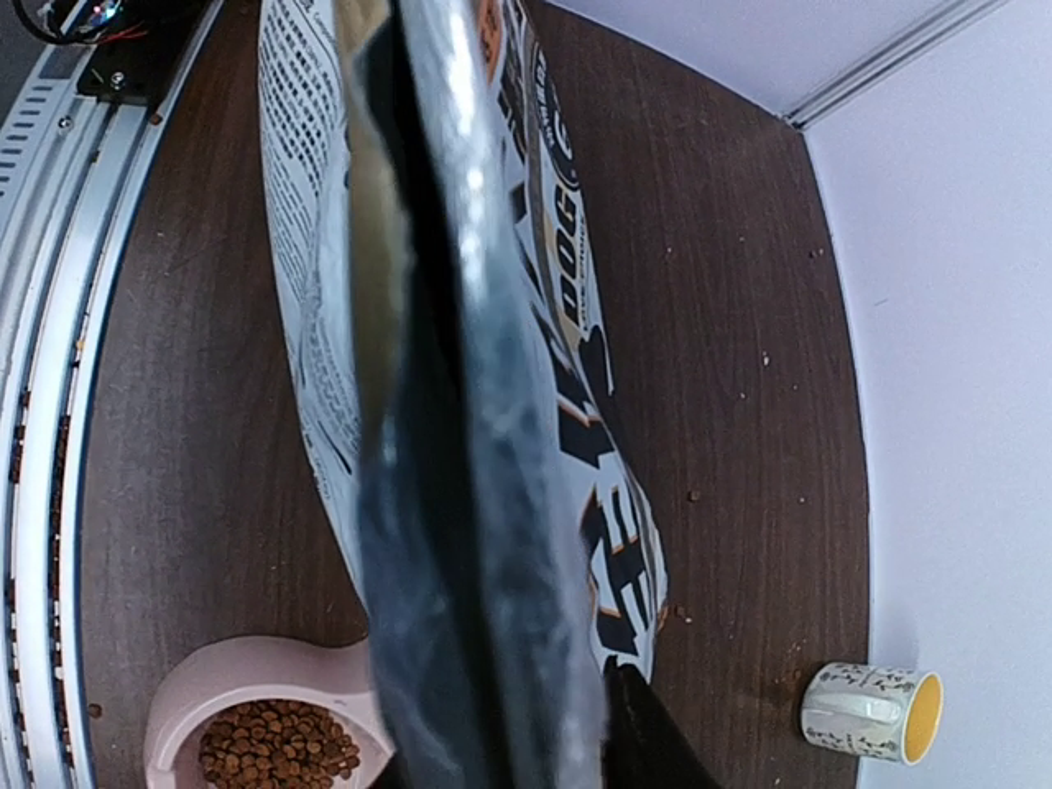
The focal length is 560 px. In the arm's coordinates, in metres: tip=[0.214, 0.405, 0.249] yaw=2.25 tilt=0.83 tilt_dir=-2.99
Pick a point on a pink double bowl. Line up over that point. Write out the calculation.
Pink double bowl: at (232, 673)
Spot straight below the gripper: (343, 589)
Gap right in the image ≈ -0.063 m
Gap up in the image ≈ -0.043 m
Image right, in the arm's axes = (cos(yaw), sin(yaw)) = (cos(2.25), sin(2.25)) = (-0.628, 0.778)
Image up, in the arm's axes = (-sin(yaw), cos(yaw)) = (-0.778, -0.628)
Move = gap right · image right + gap up · image up = -0.063 · (-0.628, 0.778) + (-0.043) · (-0.778, -0.628) = (0.073, -0.022) m
New position = tip + move = (0.214, 0.405) + (0.073, -0.022) = (0.287, 0.383) m
Distance to move = √(0.073² + (-0.022)²) = 0.076 m
Lined up to begin with (within 0.02 m)? 0.076 ≥ 0.02, so no
